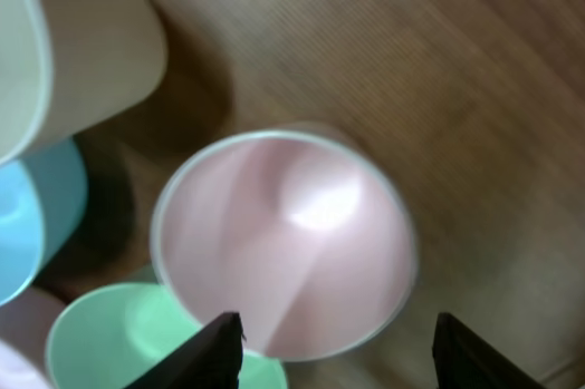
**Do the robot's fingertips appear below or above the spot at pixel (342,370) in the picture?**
above

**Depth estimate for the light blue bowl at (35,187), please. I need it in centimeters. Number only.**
14.3

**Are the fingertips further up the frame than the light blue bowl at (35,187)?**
no

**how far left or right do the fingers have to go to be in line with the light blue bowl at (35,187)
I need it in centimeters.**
left 12.0

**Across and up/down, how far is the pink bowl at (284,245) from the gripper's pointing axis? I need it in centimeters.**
left 2.5, down 2.2

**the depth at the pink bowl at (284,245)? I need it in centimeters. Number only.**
17.2

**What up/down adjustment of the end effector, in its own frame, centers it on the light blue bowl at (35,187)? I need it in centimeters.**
up 1.4

